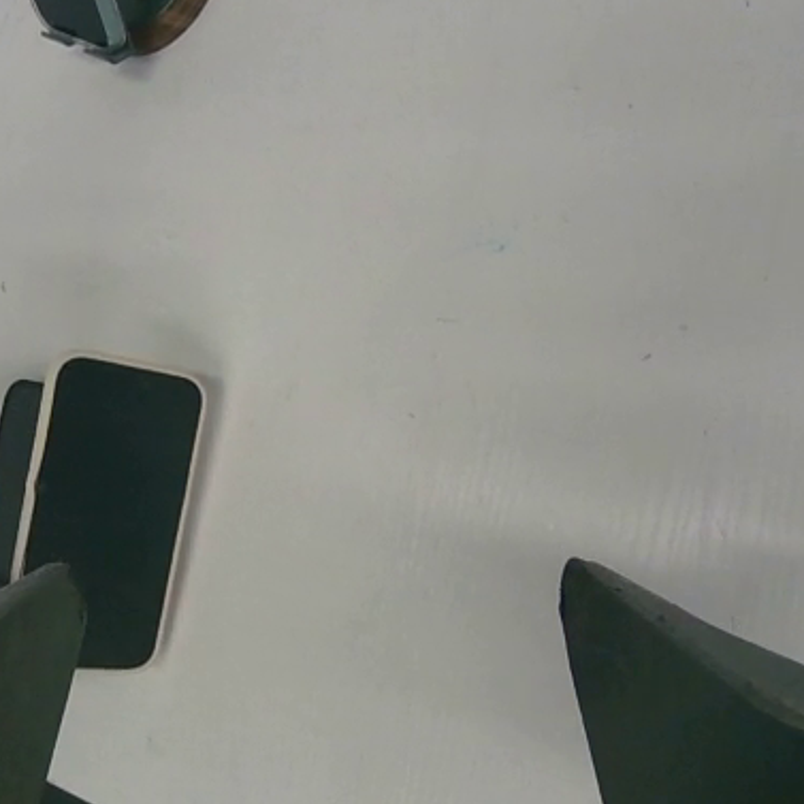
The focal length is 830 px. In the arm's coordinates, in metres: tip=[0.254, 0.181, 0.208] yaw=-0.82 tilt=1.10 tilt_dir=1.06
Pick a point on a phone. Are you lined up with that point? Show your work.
Phone: at (120, 423)
Spot straight below the gripper: (586, 587)
Gap right in the image ≈ -0.194 m
Gap up in the image ≈ 0.075 m
Image right, in the arm's axes = (cos(yaw), sin(yaw)) = (cos(-0.82), sin(-0.82)) = (0.682, -0.731)
Image up, in the arm's axes = (-sin(yaw), cos(yaw)) = (0.731, 0.682)
Move = gap right · image right + gap up · image up = -0.194 · (0.682, -0.731) + 0.075 · (0.731, 0.682) = (-0.077, 0.193) m
New position = tip + move = (0.254, 0.181) + (-0.077, 0.193) = (0.177, 0.374) m
Distance to move = √((-0.077)² + 0.193²) = 0.208 m
Lined up (within 0.02 m)? 0.208 ≥ 0.02, so no
